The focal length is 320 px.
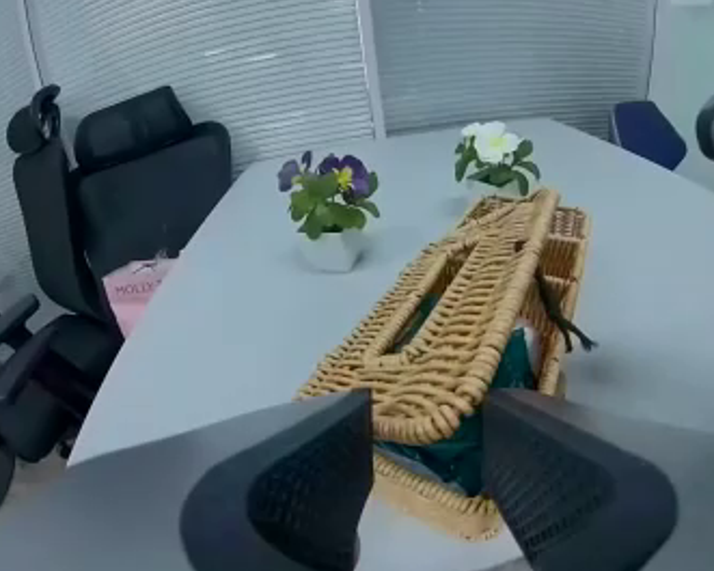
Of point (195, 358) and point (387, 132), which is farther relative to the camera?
point (387, 132)

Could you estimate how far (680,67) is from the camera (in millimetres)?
723

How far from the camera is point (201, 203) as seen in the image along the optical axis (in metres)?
0.878

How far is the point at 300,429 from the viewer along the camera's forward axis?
89 millimetres

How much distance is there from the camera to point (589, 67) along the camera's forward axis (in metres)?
0.785

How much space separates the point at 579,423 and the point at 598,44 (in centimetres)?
132.3

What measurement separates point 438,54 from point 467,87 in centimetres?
13.8

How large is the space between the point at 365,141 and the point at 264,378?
0.824 metres

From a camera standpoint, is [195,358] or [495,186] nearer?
[195,358]

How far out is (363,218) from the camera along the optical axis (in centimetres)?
38.7

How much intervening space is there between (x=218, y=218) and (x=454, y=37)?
82.6 centimetres

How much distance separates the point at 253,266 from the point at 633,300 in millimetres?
509

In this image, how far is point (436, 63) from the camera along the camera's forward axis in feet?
2.680

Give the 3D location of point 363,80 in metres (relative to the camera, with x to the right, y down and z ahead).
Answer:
(-0.001, -0.600, 0.849)

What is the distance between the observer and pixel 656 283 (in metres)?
0.286

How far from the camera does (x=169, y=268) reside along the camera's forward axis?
770 mm

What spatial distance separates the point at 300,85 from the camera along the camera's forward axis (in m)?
0.854

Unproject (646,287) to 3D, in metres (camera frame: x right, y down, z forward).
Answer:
(0.330, 0.014, 0.288)

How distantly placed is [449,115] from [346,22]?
0.426 m

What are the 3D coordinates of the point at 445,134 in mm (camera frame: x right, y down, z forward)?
(255, -454, 881)

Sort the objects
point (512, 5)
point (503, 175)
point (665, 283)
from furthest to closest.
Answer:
point (512, 5) → point (503, 175) → point (665, 283)

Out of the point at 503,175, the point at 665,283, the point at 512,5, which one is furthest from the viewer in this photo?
the point at 512,5

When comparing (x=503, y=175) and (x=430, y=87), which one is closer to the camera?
(x=503, y=175)
